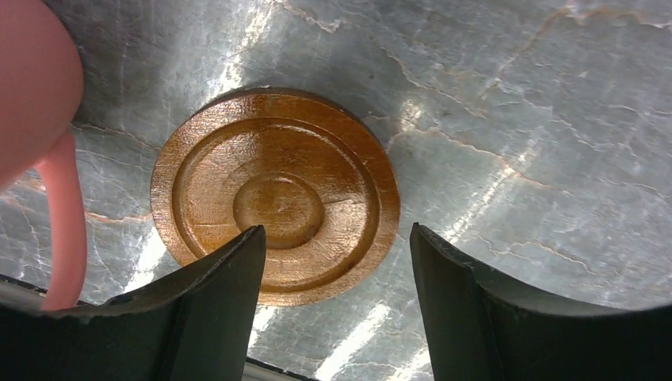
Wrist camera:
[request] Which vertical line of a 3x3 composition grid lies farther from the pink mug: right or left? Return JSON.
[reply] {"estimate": "right"}
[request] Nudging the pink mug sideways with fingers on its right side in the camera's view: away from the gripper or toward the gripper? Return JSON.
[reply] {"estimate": "away from the gripper"}
